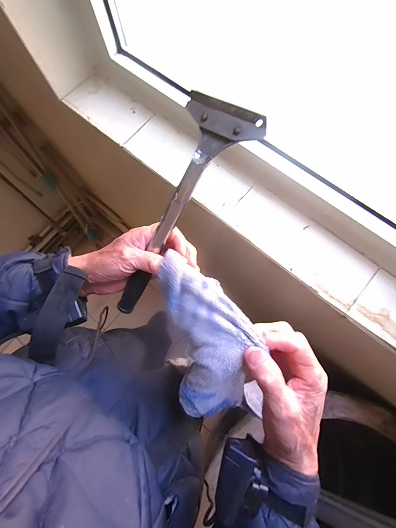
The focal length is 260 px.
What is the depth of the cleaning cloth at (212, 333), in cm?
29.7
